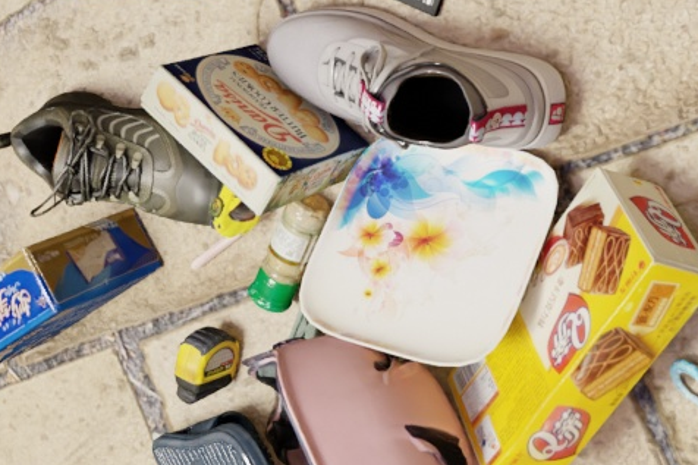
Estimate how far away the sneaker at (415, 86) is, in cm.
105.4
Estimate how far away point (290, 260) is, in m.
1.166
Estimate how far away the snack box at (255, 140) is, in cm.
111.8
